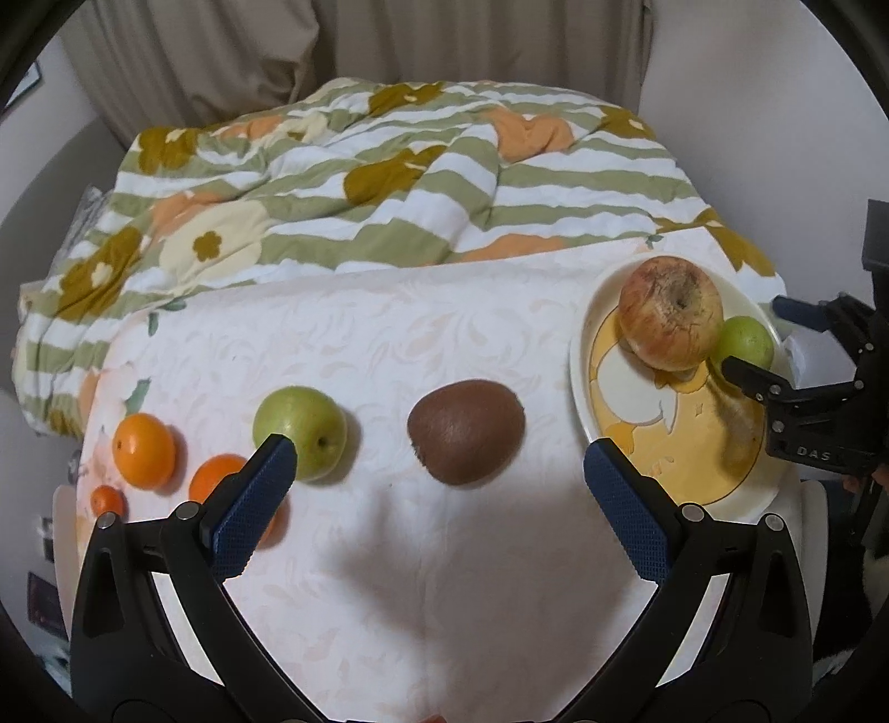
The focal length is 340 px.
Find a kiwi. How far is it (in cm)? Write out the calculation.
Position in the image: (465, 431)
Edges: (414, 451), (524, 412)
Size in the image = sqrt((524 - 414)^2 + (451 - 412)^2) = 117 px
Physical size ≈ 6.1 cm
Depth = focal length * physical size / size in the image = 340 * 6.1 / 117 = 17.7 cm
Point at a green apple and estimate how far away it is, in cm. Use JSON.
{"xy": [300, 431], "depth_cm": 15.8}
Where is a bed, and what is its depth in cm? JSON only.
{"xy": [356, 334], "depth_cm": 23.6}
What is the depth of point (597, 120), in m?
0.70
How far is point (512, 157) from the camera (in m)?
0.63
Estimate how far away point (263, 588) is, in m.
0.15
